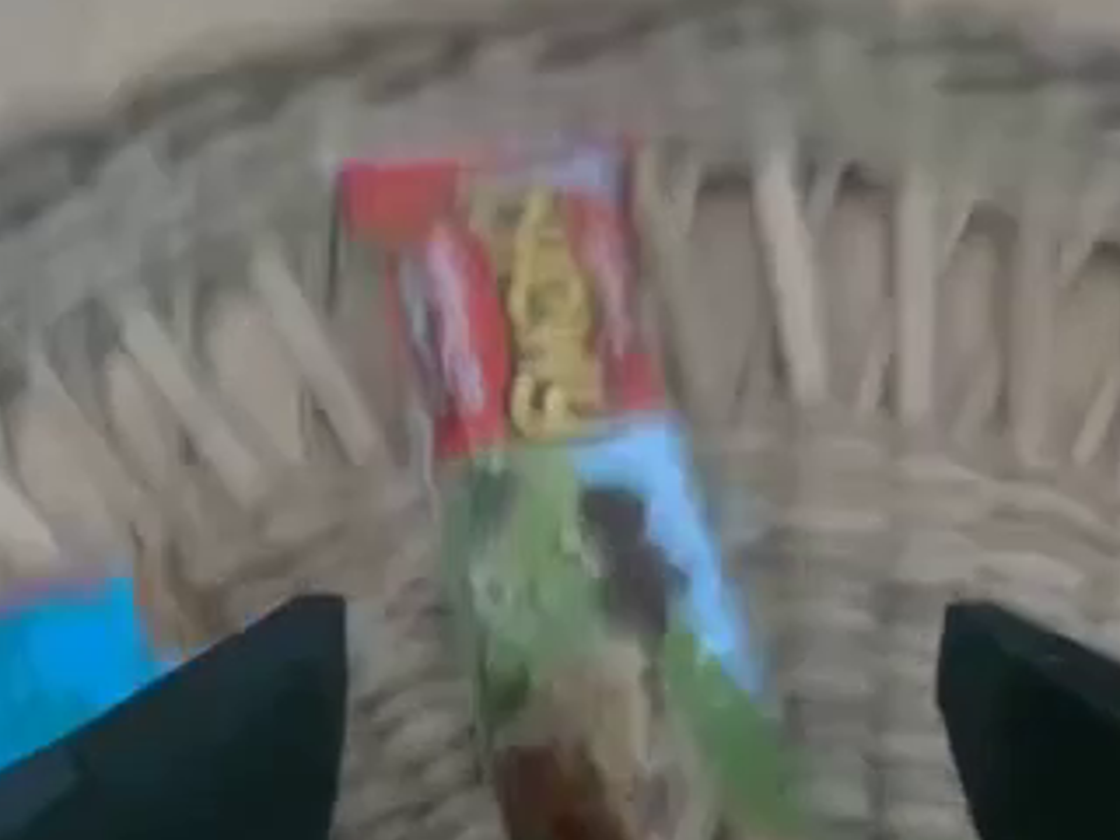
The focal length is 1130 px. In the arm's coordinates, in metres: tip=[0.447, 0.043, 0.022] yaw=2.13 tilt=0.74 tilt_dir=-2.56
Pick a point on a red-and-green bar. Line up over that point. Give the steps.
Red-and-green bar: at (572, 516)
Spot straight below the gripper: (654, 676)
Gap right in the image ~ -0.008 m
Gap up in the image ~ 0.018 m
Image right, in the arm's axes = (cos(yaw), sin(yaw)) = (cos(2.13), sin(2.13)) = (-0.531, 0.848)
Image up, in the arm's axes = (-sin(yaw), cos(yaw)) = (-0.848, -0.531)
Move = gap right * image right + gap up * image up = -0.008 * (-0.531, 0.848) + 0.018 * (-0.848, -0.531) = (-0.011, -0.016) m
New position = tip + move = (0.447, 0.043) + (-0.011, -0.016) = (0.436, 0.027) m
Length of the move = sqrt((-0.011)**2 + (-0.016)**2) = 0.019 m
Lined up before moving (within 0.02 m)? 0.019 < 0.02, so yes
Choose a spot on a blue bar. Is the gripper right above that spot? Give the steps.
Blue bar: at (12, 708)
Spot straight below the gripper: (654, 676)
Gap right in the image ~ -0.063 m
Gap up in the image ~ -0.005 m
Image right, in the arm's axes = (cos(yaw), sin(yaw)) = (cos(2.13), sin(2.13)) = (-0.531, 0.848)
Image up, in the arm's axes = (-sin(yaw), cos(yaw)) = (-0.848, -0.531)
Move = gap right * image right + gap up * image up = -0.063 * (-0.531, 0.848) + (-0.005) * (-0.848, -0.531) = (0.038, -0.051) m
New position = tip + move = (0.447, 0.043) + (0.038, -0.051) = (0.485, -0.008) m
Length of the move = sqrt(0.038**2 + (-0.051)**2) = 0.064 m
Lined up (within 0.02 m)? 0.064 >= 0.02, so no
